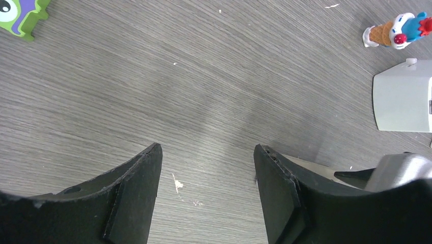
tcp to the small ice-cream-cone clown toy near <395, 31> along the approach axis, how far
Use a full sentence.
Only counting the approach direction, the small ice-cream-cone clown toy near <395, 31> is forward of the fingertip plane by 0.172 metres.
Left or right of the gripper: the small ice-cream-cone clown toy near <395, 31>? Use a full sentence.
For alignment with the small ice-cream-cone clown toy near <395, 31>, the direction of travel is right.
